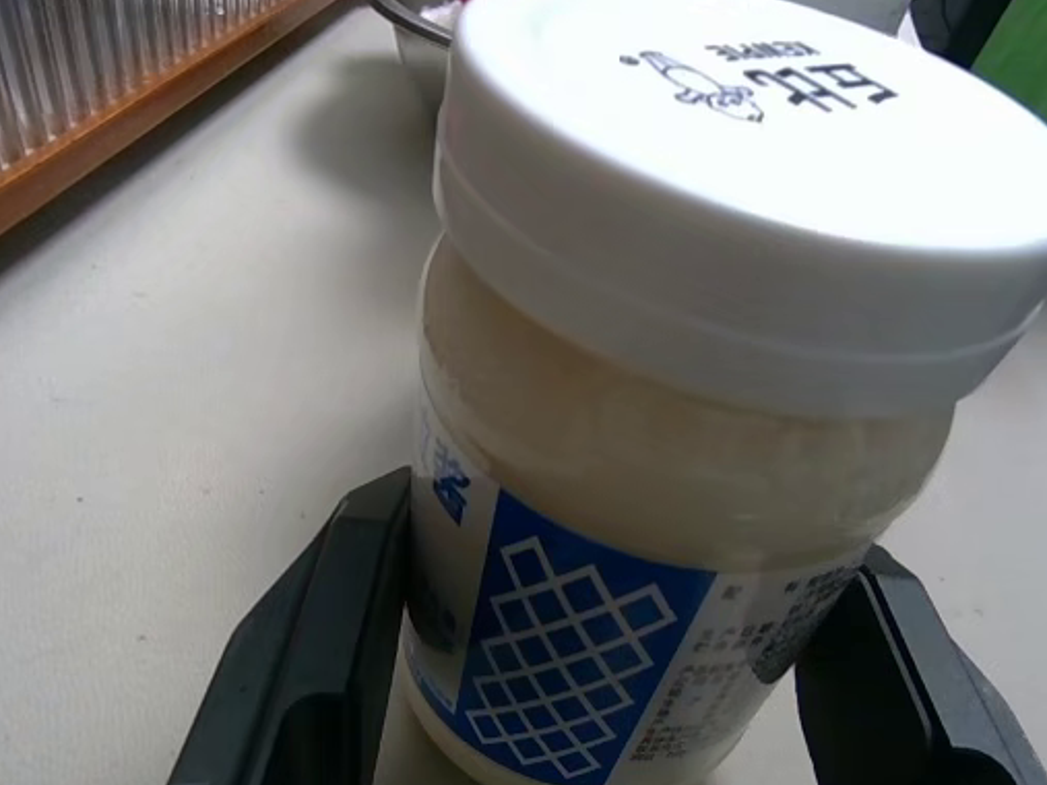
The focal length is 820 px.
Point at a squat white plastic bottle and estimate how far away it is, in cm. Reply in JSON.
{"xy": [752, 232], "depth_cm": 5.2}
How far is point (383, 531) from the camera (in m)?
0.088
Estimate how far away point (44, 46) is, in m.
0.177
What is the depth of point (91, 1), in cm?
19.1
